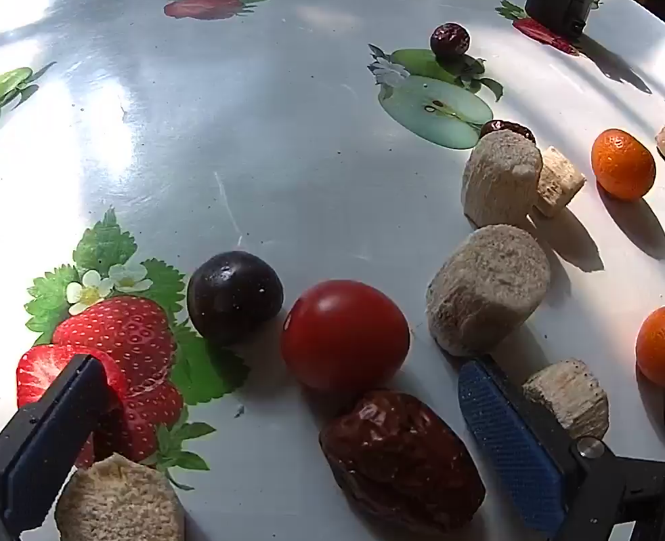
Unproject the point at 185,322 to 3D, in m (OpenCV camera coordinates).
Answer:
(-0.044, 0.016, 0.119)

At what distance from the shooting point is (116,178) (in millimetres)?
145

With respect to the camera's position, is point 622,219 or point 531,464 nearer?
point 531,464

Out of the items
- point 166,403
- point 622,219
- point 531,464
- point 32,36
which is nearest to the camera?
point 531,464

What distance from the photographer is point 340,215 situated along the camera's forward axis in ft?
0.478

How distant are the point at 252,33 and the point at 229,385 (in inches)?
7.85

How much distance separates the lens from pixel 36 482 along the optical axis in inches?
2.44

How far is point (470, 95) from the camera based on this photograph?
0.645 ft

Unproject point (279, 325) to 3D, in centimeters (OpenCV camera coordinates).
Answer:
(-1.6, 1.6, 12.2)

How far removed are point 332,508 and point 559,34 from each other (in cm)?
36.5

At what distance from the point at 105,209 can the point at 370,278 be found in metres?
0.099

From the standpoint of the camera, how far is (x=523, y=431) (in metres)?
0.080

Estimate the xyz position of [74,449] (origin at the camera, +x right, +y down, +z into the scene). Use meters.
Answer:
(-0.061, 0.046, 0.082)

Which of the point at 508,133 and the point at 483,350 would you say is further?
the point at 508,133

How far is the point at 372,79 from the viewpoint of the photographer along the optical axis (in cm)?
19.3

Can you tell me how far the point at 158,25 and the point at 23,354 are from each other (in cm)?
21.7

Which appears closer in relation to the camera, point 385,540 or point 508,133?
point 385,540

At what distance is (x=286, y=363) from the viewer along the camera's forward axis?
105 mm

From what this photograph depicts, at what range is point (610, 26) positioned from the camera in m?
0.307

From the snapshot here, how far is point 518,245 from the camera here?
0.110m

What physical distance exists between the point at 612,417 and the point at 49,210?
0.220m

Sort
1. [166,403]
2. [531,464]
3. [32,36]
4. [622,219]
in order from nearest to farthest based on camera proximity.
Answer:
1. [531,464]
2. [166,403]
3. [622,219]
4. [32,36]

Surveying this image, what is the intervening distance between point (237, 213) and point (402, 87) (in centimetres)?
11.2
